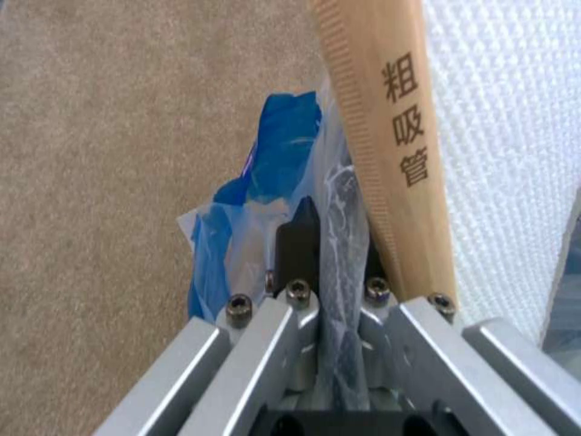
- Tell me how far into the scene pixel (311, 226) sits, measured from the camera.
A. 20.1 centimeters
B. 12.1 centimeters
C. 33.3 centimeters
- B.
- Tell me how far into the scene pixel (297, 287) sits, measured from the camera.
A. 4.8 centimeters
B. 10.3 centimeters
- B.
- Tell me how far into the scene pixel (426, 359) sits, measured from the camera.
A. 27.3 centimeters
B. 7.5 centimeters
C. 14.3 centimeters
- B.
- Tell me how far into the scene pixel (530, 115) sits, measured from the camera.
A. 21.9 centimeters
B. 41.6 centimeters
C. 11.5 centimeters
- C.
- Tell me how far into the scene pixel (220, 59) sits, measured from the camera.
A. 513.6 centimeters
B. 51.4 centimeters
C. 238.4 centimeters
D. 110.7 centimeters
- B.
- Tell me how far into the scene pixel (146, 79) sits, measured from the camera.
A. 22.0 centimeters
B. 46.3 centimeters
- B.
